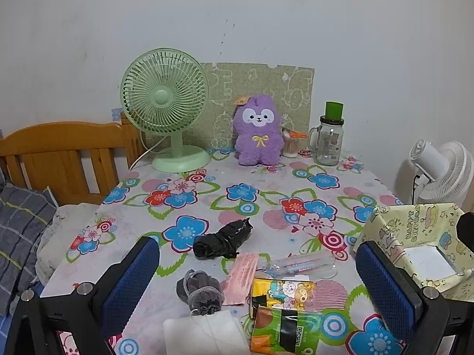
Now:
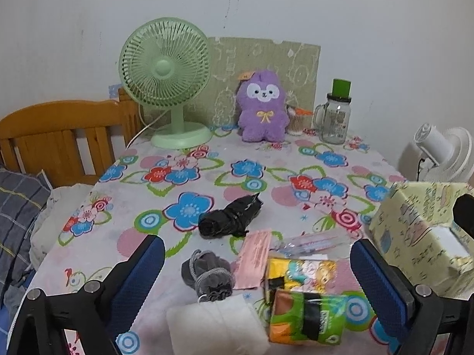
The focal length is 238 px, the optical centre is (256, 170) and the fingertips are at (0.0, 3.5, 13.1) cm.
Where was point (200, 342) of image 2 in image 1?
[189, 349]
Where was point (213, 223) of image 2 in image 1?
[206, 246]
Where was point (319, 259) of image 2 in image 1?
[298, 280]
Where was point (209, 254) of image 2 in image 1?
[201, 274]
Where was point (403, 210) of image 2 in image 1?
[381, 234]
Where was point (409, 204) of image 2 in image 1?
[387, 228]
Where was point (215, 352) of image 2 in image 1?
out of view
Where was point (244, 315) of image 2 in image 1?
[230, 327]
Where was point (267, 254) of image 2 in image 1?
[253, 274]
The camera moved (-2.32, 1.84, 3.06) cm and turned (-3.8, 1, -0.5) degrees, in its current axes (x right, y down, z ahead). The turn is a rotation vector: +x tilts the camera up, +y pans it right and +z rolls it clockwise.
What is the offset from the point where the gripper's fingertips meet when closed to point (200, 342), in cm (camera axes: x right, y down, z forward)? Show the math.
Match in image 1: (189, 349)
Lens distortion: too large to triangulate
Estimated depth ~ 16.8 cm
Right of the camera ~ -5.1 cm
Down from the camera ~ 15.5 cm
From the fingertips = (right, down, depth) - fingertips = (-5.1, 15.5, 16.8) - (0.0, 3.5, 13.1) = (-5.1, 12.0, 3.7) cm
If I closed now, would that point be between the fingertips? no
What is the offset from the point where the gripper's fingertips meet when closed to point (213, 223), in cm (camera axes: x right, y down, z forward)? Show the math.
Match in image 1: (206, 246)
Lens distortion: too large to triangulate
Estimated depth ~ 29.7 cm
Right of the camera ~ -5.4 cm
Down from the camera ~ 6.8 cm
From the fingertips = (right, down, depth) - fingertips = (-5.4, 6.8, 29.7) - (0.0, 3.5, 13.1) = (-5.4, 3.3, 16.6) cm
If I closed now, would that point be between the fingertips? no
